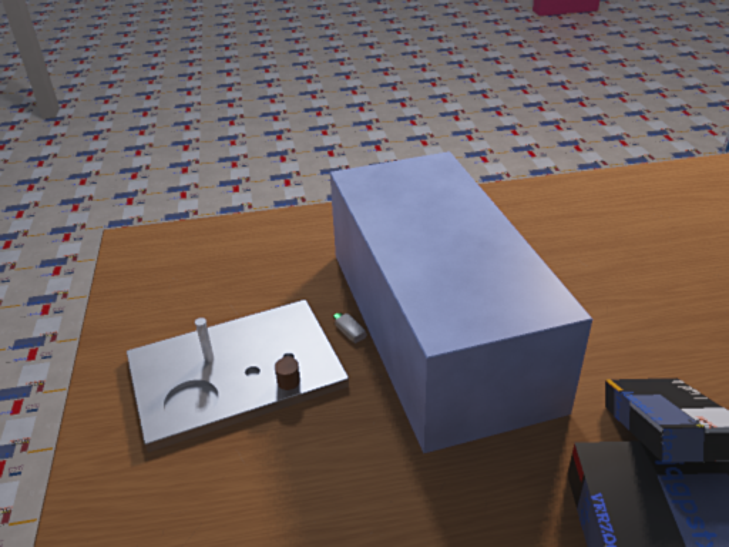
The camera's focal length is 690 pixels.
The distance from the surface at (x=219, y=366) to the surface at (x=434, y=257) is 18.3 centimeters.
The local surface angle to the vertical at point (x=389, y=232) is 90 degrees.
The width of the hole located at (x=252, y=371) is 1.2 centimeters.
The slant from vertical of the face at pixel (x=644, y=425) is 1 degree.
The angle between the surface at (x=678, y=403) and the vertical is 60 degrees.
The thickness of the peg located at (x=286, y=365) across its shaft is 1.8 centimeters.
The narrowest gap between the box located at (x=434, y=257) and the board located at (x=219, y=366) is 3.2 centimeters.
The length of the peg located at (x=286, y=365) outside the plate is 1.6 centimeters.
